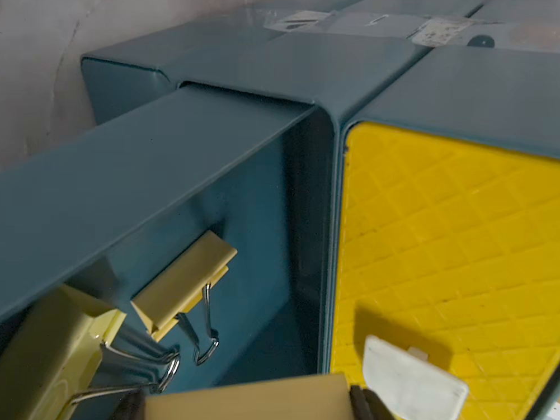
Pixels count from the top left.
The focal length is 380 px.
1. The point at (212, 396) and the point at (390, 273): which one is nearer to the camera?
the point at (212, 396)
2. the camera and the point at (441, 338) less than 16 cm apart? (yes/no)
yes
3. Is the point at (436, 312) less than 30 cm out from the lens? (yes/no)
yes
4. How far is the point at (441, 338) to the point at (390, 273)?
about 2.6 cm
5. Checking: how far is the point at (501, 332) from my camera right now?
about 11.7 cm
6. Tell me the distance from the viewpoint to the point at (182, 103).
about 13.4 cm
